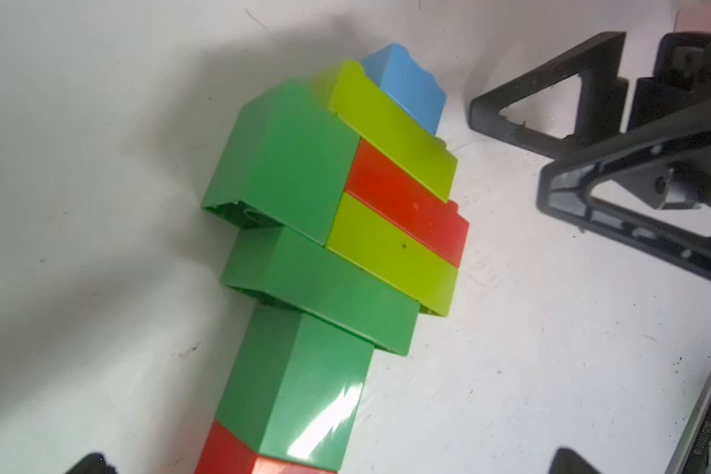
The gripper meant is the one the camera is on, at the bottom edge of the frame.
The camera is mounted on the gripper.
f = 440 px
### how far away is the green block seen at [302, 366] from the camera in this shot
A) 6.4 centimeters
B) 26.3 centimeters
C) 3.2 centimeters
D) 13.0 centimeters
D) 13.0 centimeters

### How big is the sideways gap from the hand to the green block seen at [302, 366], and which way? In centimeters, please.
0.9 centimeters left

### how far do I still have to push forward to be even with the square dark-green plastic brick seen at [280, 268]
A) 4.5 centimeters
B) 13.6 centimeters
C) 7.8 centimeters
A) 4.5 centimeters

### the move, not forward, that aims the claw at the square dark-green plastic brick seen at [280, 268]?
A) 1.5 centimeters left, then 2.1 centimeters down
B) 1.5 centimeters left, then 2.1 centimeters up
B) 1.5 centimeters left, then 2.1 centimeters up

